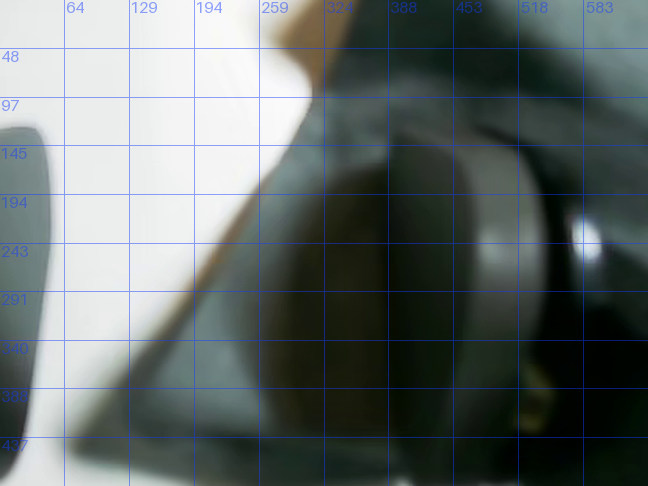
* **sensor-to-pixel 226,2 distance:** 13.1 cm
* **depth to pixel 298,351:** 12.7 cm
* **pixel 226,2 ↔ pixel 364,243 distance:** 4.3 cm
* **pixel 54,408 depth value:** 12.5 cm
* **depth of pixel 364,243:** 12.8 cm
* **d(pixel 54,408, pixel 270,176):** 4.8 cm
